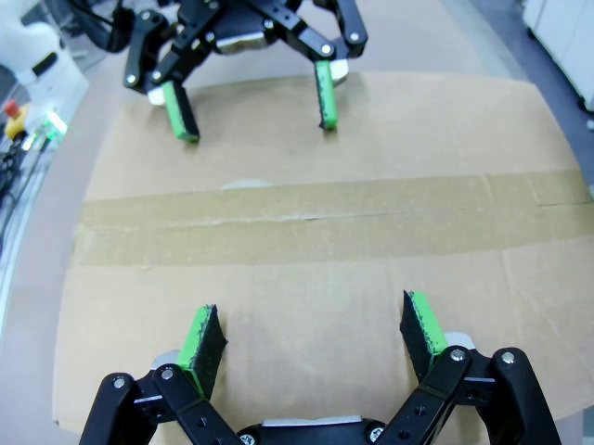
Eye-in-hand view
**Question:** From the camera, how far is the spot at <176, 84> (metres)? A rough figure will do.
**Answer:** 0.19

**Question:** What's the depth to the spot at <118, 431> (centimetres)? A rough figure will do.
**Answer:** 7

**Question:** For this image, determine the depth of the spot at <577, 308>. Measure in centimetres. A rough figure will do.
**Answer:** 13

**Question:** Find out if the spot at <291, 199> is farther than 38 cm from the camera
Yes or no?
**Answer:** no

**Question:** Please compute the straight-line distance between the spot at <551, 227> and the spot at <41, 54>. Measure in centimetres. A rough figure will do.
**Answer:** 69

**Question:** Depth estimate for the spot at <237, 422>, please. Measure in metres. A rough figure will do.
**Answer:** 0.13

